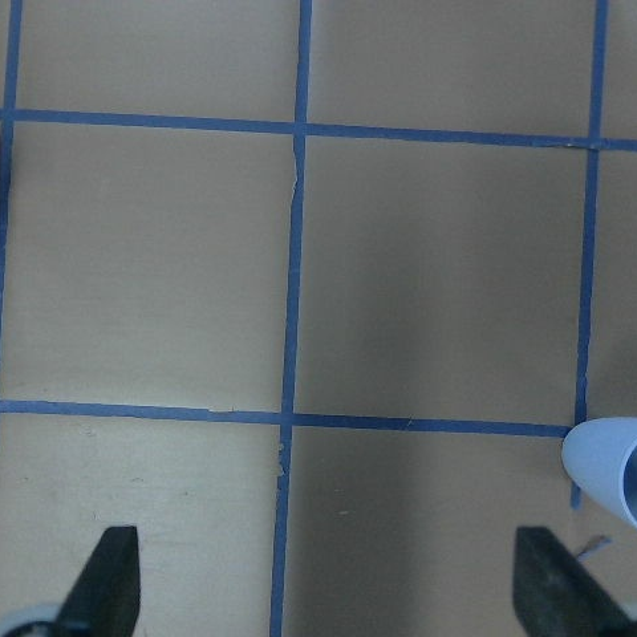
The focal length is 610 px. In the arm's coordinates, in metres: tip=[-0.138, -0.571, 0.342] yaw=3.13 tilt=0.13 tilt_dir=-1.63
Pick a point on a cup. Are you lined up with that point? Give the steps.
Cup: pixel (620, 463)
Spot straight below the gripper: (287, 400)
Error right in the image ≈ 0.218 m
Error up in the image ≈ -0.034 m
Image right, in the arm's axes = (cos(yaw), sin(yaw)) = (cos(3.13), sin(3.13)) = (-1.000, 0.012)
Image up, in the arm's axes = (-sin(yaw), cos(yaw)) = (-0.012, -1.000)
Move = error right × image right + error up × image up = 0.218 × (-1.000, 0.012) + (-0.034) × (-0.012, -1.000) = (-0.218, 0.037) m
Goal = tip + move = (-0.138, -0.571) + (-0.218, 0.037) = (-0.356, -0.534) m
Distance to move = √((-0.218)² + 0.037²) = 0.221 m
Lined up (within 0.02 m)? 0.221 ≥ 0.02, so no
